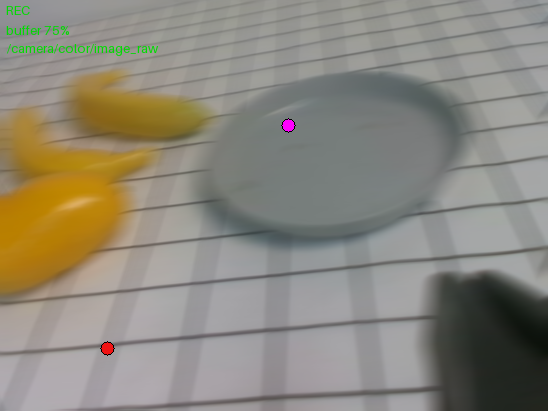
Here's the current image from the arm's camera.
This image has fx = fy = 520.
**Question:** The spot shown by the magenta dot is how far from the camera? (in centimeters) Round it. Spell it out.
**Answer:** Forty-three centimetres

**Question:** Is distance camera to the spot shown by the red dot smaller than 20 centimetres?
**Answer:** No

